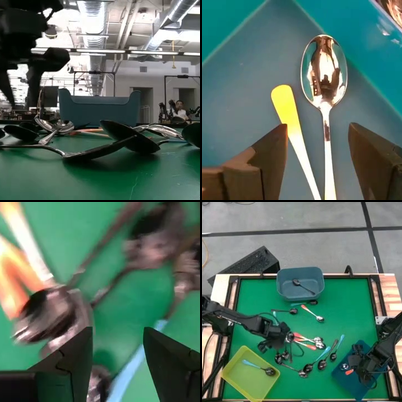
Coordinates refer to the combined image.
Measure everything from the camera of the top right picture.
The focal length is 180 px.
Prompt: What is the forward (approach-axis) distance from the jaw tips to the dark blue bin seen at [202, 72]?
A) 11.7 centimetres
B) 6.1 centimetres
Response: B)

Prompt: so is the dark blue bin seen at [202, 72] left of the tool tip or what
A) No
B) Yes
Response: B)

